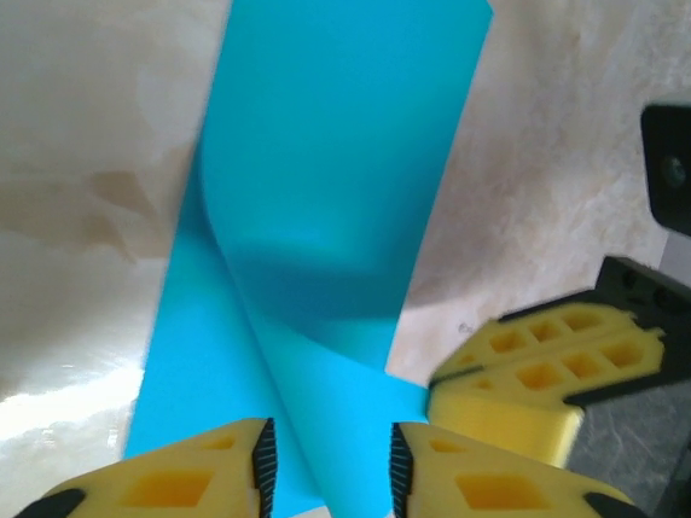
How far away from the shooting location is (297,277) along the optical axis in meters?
0.144

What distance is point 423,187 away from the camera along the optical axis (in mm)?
180

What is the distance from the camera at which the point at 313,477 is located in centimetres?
17.6

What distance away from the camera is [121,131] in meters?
0.097

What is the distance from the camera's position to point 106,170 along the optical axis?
97mm

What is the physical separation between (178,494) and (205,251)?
0.061 m

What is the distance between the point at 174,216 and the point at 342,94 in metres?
0.061

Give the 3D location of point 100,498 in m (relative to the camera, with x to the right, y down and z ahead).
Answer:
(-0.033, 0.032, 0.061)

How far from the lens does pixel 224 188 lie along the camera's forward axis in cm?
11.8

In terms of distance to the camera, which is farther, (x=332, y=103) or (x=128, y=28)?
(x=332, y=103)

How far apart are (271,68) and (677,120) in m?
0.114

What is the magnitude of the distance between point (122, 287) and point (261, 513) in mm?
58

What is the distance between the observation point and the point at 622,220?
0.389 meters

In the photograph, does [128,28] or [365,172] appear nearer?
[128,28]

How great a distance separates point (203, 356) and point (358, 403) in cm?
6.9

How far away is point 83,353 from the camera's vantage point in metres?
0.103

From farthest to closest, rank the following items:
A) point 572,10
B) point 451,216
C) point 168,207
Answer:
point 572,10, point 451,216, point 168,207

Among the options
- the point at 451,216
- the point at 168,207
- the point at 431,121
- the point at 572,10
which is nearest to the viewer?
the point at 168,207

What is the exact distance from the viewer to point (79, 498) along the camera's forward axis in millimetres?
61

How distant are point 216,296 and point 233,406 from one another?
0.036 metres

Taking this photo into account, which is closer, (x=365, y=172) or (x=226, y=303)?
(x=226, y=303)

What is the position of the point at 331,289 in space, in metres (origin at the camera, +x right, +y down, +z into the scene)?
(-0.005, 0.010, 0.156)

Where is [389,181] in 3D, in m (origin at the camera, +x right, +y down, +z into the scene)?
(0.015, -0.026, 0.164)
